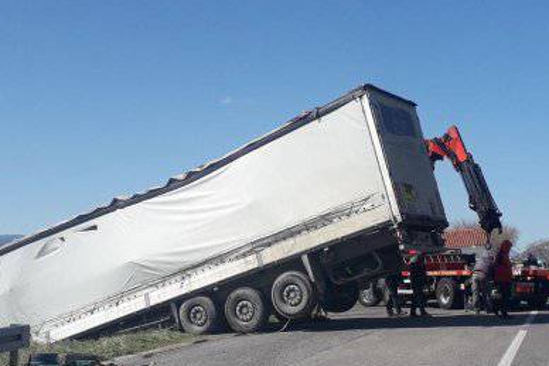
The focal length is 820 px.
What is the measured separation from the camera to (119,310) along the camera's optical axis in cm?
1758

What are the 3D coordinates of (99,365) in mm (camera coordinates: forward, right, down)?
(10385, -2216, 2323)

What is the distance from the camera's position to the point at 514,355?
11.1 m

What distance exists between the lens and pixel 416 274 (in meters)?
19.6

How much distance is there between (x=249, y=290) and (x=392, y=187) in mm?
3716

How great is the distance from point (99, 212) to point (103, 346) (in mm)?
4171

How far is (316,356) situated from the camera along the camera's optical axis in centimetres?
1181

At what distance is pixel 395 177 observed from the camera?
15.7 m

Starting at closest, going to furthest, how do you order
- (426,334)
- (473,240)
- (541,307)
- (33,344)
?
(426,334)
(33,344)
(541,307)
(473,240)

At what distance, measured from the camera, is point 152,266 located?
17390mm

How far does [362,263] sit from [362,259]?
0.09 m

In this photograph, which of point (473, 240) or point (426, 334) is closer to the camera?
point (426, 334)

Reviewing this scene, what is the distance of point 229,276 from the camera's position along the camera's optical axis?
54.2ft

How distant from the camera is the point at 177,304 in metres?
17.6

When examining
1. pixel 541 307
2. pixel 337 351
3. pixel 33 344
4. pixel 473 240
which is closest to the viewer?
pixel 337 351

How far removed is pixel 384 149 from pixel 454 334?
374cm

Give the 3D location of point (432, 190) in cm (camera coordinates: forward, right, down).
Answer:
(1772, 344, 16)

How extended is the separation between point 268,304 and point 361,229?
2.72 m

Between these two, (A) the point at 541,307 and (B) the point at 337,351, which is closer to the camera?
(B) the point at 337,351

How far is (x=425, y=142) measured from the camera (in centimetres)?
1799

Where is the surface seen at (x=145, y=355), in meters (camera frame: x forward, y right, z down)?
(13.43, -2.13, 2.85)

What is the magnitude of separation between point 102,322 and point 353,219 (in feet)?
20.0

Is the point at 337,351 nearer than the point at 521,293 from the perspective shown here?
Yes
